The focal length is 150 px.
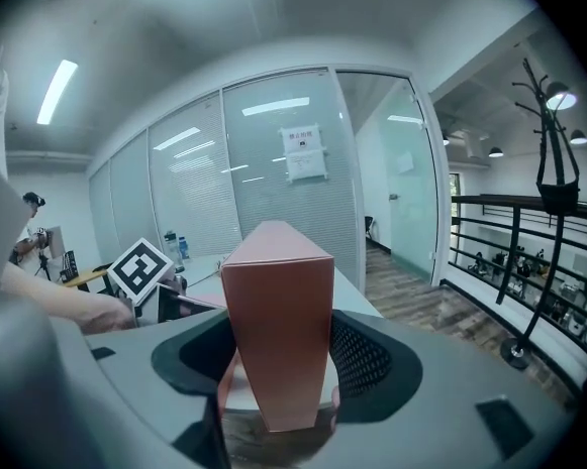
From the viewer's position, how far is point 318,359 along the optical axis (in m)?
0.083

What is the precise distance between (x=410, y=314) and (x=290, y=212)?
142.8 centimetres

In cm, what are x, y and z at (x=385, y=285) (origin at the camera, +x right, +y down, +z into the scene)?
(108.9, 60.1, 161.8)

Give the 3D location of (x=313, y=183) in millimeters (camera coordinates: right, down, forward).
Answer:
(178, -446, 1283)

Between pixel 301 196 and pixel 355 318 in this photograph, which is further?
pixel 301 196

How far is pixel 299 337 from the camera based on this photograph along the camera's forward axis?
79 millimetres

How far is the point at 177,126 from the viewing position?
47.29 inches

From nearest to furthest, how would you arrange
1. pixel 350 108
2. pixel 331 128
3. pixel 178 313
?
pixel 178 313
pixel 331 128
pixel 350 108

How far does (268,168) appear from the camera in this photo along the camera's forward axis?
127.1cm

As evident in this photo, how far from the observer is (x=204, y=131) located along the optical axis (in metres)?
1.211

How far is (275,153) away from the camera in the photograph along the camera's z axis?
1.242 meters

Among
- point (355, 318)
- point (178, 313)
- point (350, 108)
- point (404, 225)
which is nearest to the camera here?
point (355, 318)

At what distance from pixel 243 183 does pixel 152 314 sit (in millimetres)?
1351

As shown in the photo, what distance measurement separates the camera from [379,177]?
7.599 ft

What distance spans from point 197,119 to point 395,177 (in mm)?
2560

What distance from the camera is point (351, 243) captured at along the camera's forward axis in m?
1.380

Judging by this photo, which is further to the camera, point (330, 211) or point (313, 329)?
point (330, 211)

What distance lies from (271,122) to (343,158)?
2.357 feet

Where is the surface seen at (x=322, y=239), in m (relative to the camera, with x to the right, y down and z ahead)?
(0.268, 0.046, 1.381)

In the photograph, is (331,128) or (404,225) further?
(404,225)

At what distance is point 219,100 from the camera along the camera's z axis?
1.139m

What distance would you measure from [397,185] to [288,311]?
2443mm

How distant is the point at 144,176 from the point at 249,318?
2322 mm
